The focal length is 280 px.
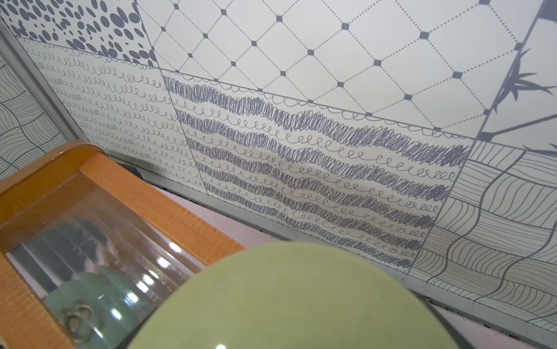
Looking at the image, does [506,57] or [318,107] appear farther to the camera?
[318,107]

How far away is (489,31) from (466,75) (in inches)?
1.35

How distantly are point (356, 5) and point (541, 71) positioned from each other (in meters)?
0.152

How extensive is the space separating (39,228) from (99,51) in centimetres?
35.5

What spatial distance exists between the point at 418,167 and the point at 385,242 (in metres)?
0.158

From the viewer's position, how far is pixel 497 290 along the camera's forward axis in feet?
1.253

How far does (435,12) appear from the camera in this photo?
20.9 centimetres

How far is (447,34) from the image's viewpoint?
0.214 meters

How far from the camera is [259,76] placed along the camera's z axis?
330 mm

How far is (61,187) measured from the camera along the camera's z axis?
22.5 centimetres

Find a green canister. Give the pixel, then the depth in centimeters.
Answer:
[97,305], 16.2 centimeters

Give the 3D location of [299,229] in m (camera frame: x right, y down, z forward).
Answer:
(0.040, 0.094, 0.521)

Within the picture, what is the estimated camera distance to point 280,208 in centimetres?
50.3

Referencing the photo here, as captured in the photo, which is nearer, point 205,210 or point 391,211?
point 391,211

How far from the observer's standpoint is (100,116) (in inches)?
23.75

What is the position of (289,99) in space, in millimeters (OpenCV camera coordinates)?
(14, -86, 331)

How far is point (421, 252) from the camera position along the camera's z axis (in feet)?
1.322

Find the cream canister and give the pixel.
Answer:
(302, 317)

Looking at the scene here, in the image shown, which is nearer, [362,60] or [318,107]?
[362,60]
